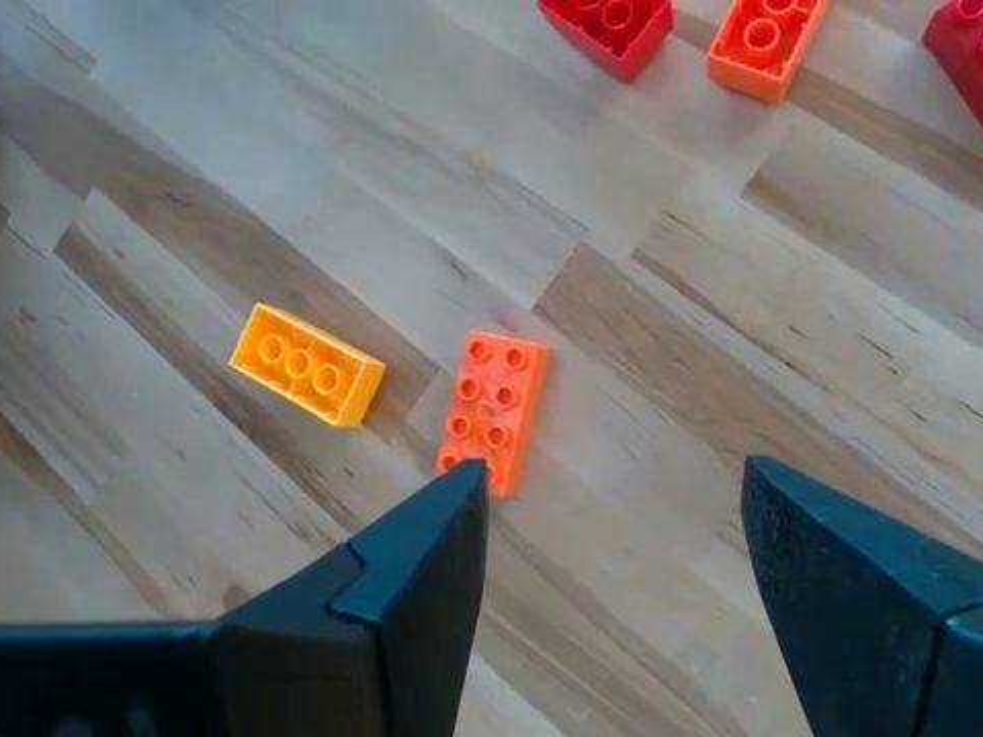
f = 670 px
With the gripper not moving, is it right or left that the orange block located at <289, 355> must go in the image to align with it?
Right.
Does moving the gripper forward 420 millimetres result in the fingertips passing the orange block located at <289, 355>?
Yes.
